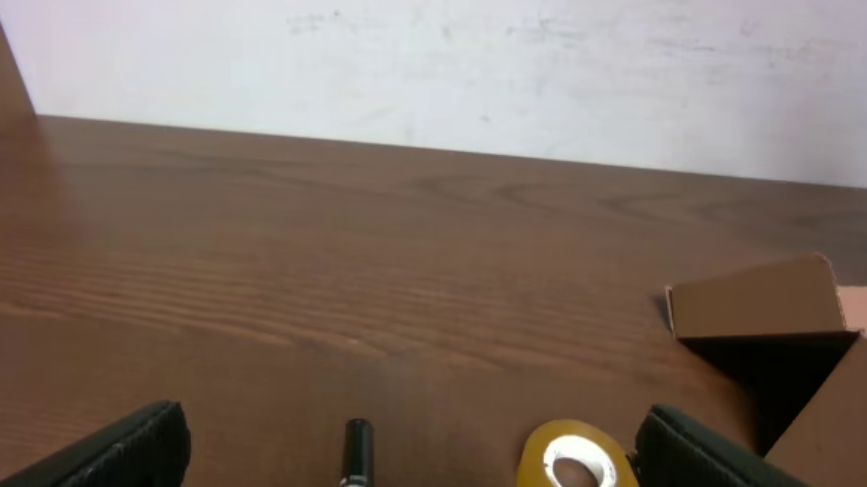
1. For someone opposite the camera, to bring the black marker near (356, 457) closer to the tape roll near (565, 438), should I say move it to your left or right?
left
2. To stop the tape roll near (565, 438) from being pushed sideways into the black marker near (356, 457), which side of the tape roll near (565, 438) should a stopper go on, left or right, as the camera sees it?
left
3. Because of the box near (784, 326), which side of the frame is the risky lane, right or left?
right
